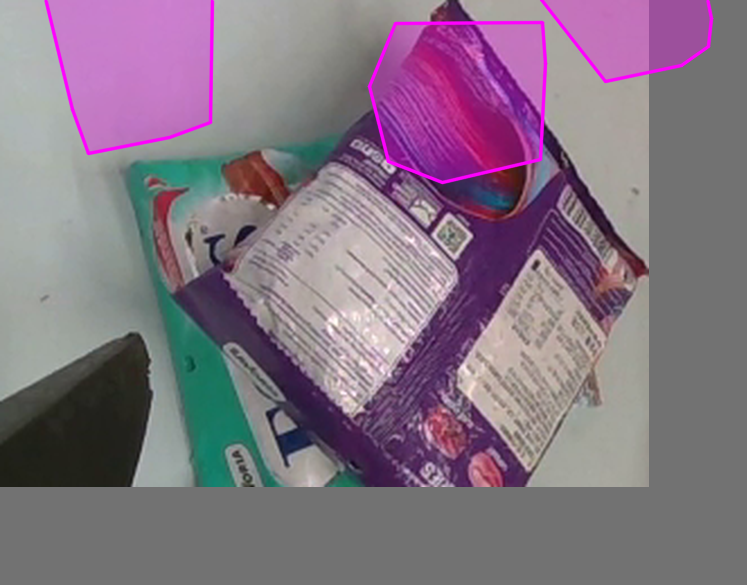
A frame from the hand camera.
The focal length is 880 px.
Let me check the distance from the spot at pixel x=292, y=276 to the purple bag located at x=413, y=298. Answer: around 3.9 centimeters
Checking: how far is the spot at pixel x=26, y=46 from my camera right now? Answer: around 29.2 centimeters
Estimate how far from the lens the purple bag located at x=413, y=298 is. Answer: around 26.8 centimeters
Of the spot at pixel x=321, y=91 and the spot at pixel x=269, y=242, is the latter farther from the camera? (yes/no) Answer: no
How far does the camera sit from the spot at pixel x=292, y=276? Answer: around 25.6 centimeters
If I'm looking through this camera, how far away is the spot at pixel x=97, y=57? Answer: around 30.1 centimeters
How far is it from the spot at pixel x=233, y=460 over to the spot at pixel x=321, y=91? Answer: around 14.0 centimeters
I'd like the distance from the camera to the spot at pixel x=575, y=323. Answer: around 30.1 centimeters
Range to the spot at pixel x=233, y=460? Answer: around 27.3 centimeters
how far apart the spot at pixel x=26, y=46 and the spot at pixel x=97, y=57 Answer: around 2.2 centimeters
